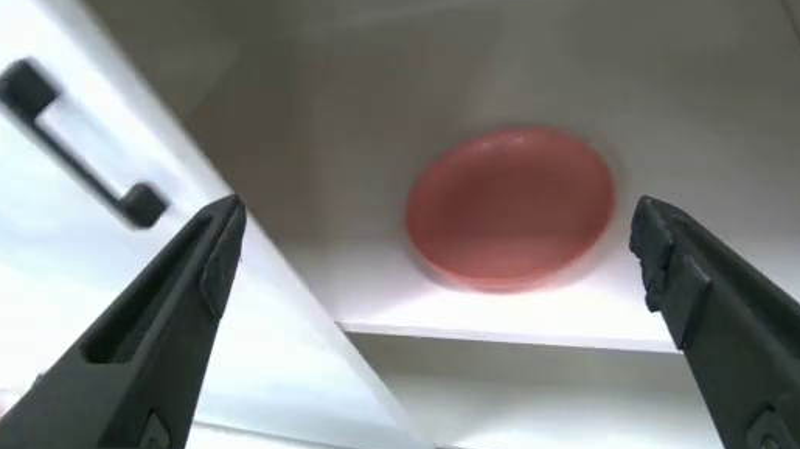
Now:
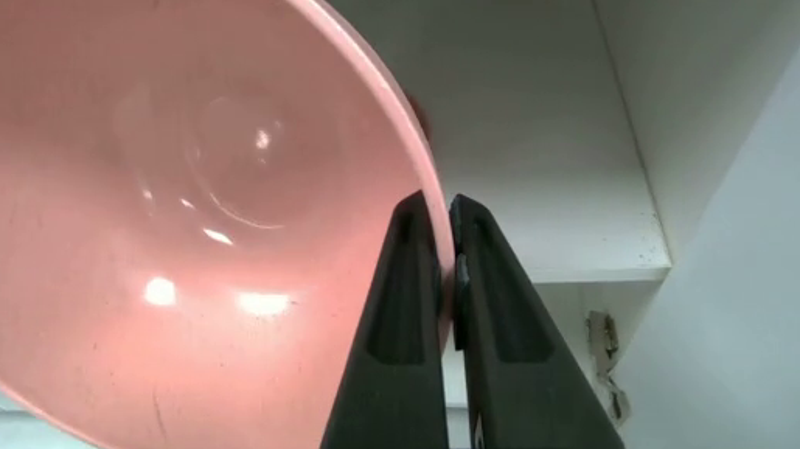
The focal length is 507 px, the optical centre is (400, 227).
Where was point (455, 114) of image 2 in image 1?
[643, 162]
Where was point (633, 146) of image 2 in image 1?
out of view
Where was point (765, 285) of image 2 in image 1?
out of view
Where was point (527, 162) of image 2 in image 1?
[732, 216]
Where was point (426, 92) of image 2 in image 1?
[609, 139]
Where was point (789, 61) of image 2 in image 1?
out of view
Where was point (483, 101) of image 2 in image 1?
[675, 149]
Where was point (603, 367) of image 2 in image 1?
out of view
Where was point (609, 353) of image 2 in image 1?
out of view
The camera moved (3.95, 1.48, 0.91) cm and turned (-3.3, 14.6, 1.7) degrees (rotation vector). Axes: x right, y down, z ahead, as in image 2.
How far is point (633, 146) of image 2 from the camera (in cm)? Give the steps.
Same point in image 1: out of view, so can't triangulate
Depth by eye ≈ 37.4 cm
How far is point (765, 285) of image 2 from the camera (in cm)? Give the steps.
Same point in image 1: out of view, so can't triangulate
Depth by eye ≈ 22.9 cm
